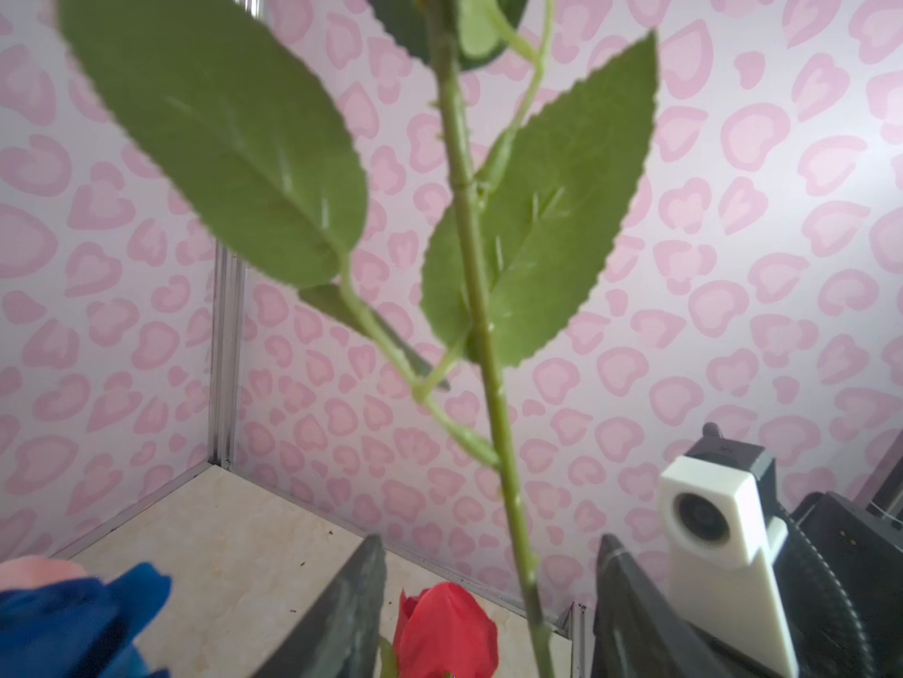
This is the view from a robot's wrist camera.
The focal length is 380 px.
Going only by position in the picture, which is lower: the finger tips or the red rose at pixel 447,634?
The red rose at pixel 447,634
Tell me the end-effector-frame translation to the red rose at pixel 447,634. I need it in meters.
Left: 0.018m, down: 0.109m, forward: 0.040m
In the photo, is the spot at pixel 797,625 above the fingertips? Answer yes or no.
No
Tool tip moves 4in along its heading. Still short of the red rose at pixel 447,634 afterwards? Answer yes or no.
No
